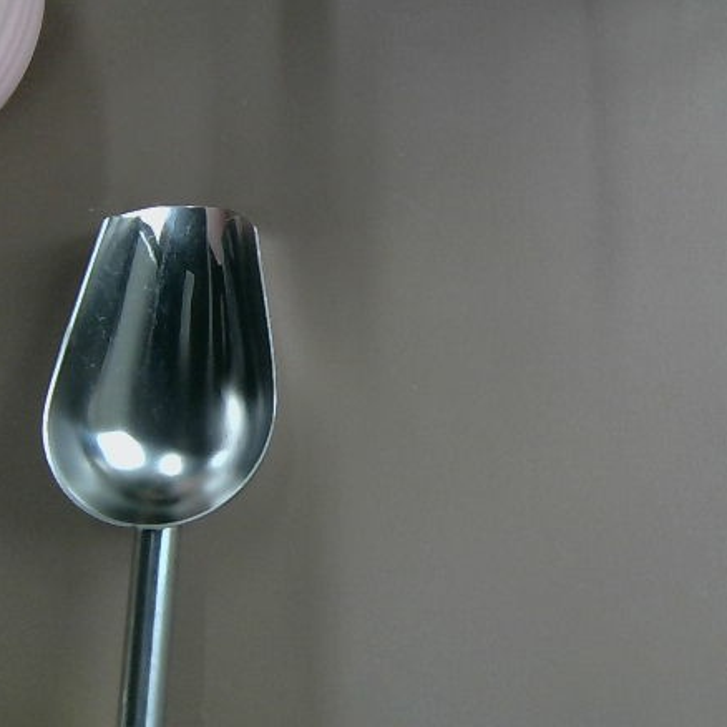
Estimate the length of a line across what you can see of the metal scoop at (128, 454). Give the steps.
Actual size ~ 8.8 cm
Edge pixels: (44, 430), (242, 487)
Apparent size = sqrt((242 - 44)**2 + (487 - 430)**2) = 206 px
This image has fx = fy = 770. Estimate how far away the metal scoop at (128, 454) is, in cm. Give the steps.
Depth = focal length * actual size / apparent size = 770 * 8.8 / 206 = 32.9 cm
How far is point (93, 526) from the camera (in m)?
0.366
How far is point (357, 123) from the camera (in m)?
0.379
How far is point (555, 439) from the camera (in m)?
0.380
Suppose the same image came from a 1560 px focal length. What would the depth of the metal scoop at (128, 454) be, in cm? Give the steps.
Depth = focal length * actual size / apparent size = 1560 * 8.8 / 206 = 66.6 cm
